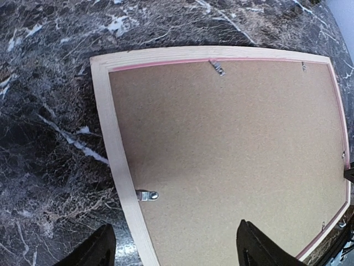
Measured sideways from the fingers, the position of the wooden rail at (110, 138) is 5.2 centimeters left.
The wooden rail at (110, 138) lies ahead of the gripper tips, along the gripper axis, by 7.1 centimeters.
